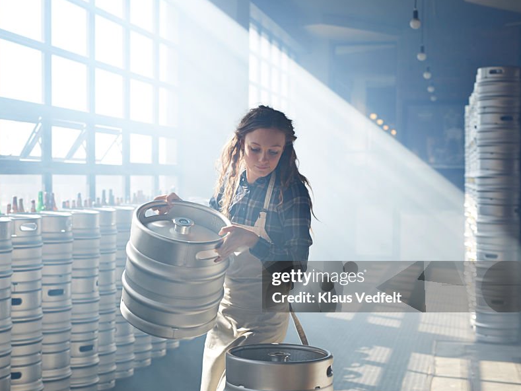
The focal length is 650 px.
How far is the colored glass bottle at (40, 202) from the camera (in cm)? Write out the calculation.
Edges: (41, 190), (39, 211)
Physical size ≈ 13.9 cm
Apparent size = sqrt((41 - 39)^2 + (211 - 190)^2) = 21 px
Depth = focal length * physical size / apparent size = 650 * 13.9 / 21 = 430.2 cm
